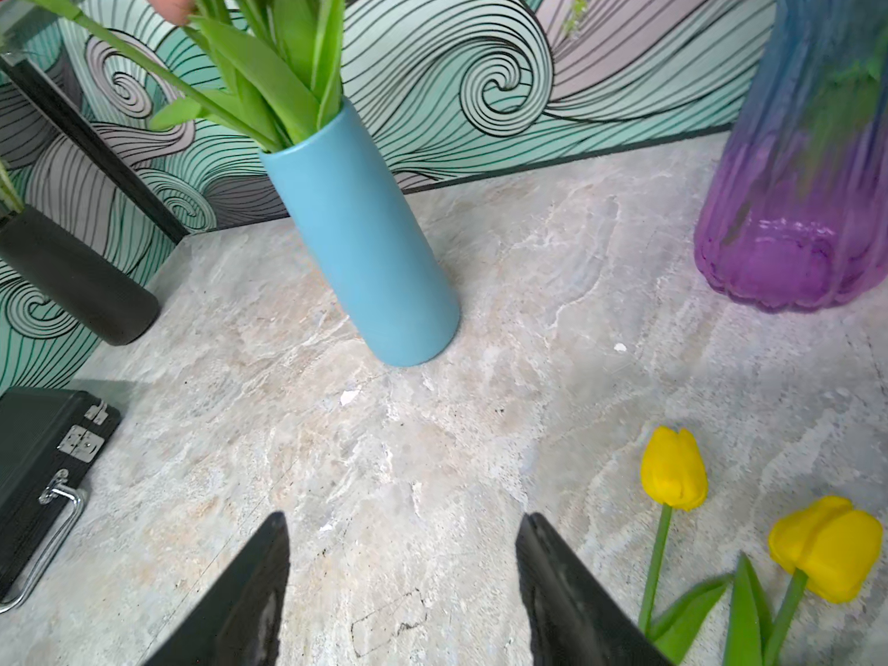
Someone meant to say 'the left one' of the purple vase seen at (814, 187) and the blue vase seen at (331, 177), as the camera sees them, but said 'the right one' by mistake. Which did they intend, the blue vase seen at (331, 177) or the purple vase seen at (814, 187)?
The blue vase.
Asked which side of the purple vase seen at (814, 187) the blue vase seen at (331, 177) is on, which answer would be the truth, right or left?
Left.
